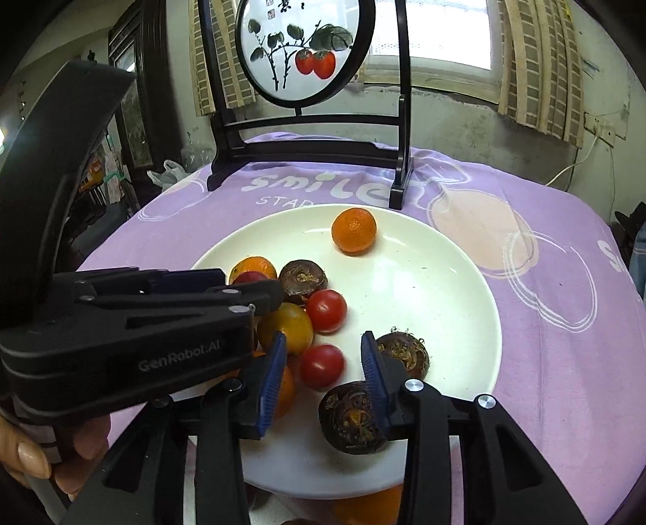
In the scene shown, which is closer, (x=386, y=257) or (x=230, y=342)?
(x=230, y=342)

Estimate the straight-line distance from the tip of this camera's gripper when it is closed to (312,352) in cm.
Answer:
2.2

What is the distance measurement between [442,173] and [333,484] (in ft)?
1.423

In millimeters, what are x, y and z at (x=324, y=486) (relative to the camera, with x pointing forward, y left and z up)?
(90, 0, -104)

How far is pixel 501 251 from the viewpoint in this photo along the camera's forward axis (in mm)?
225

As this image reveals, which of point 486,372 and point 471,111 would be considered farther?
point 471,111

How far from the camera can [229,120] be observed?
400 millimetres

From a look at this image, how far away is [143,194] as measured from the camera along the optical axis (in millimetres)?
1362

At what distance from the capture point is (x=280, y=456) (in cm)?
11.7

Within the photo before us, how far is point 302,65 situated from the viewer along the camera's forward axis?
269mm

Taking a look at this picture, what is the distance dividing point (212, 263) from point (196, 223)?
5.63 inches

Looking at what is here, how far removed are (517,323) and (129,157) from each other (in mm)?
2050

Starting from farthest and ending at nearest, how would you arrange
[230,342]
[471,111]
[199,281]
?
[471,111] → [199,281] → [230,342]

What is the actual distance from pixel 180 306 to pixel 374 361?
7.8cm

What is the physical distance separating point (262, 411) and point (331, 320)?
4.11 inches

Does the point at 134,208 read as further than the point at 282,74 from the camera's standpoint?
Yes

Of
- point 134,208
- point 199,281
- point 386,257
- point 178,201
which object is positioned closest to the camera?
point 199,281

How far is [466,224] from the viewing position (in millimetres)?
262

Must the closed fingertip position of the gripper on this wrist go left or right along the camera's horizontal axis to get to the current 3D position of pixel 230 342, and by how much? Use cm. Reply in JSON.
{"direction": "left", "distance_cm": 3.0}

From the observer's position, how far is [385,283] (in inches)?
8.41

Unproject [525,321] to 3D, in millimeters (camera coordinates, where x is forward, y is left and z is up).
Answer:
(166, -181, -42)

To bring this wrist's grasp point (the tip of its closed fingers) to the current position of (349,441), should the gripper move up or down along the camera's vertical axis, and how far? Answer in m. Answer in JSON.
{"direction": "down", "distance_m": 0.050}

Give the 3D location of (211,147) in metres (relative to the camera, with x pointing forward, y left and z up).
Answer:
(1.206, 0.659, 0.742)

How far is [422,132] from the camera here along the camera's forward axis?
786 mm

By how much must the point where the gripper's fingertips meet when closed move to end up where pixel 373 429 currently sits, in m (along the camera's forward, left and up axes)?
(-0.021, -0.024, -0.043)

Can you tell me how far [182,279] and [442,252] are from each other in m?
0.208

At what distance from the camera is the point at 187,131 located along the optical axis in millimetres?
1176
